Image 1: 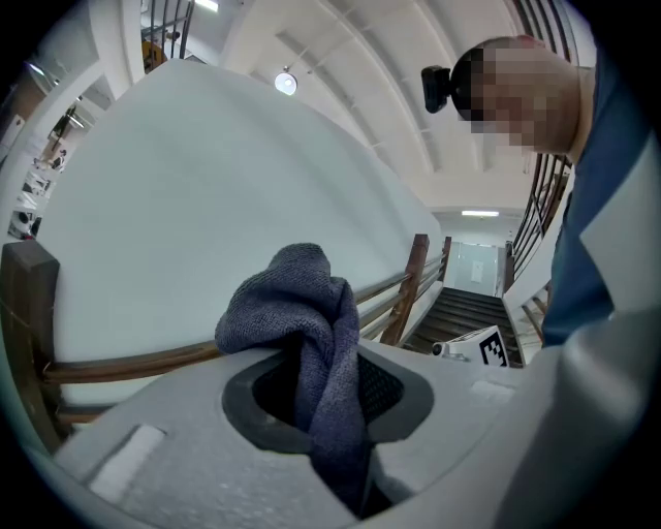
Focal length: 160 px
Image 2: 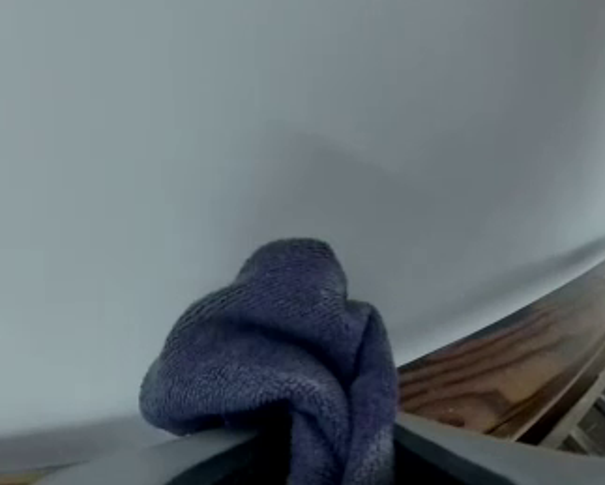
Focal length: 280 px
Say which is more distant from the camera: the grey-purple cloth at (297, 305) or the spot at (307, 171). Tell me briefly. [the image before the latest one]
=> The spot at (307, 171), I'd say.
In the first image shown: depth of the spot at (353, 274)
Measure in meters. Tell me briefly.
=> Maybe 0.911 m.
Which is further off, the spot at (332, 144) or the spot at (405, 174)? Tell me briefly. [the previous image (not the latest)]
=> The spot at (405, 174).
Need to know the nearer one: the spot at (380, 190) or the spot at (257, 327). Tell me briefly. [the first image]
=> Looks like the spot at (257, 327).
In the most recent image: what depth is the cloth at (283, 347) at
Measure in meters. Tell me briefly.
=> About 0.088 m from the camera.
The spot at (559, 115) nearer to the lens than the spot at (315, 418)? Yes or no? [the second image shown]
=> no
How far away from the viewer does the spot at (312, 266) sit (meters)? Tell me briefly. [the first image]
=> 0.093 m.
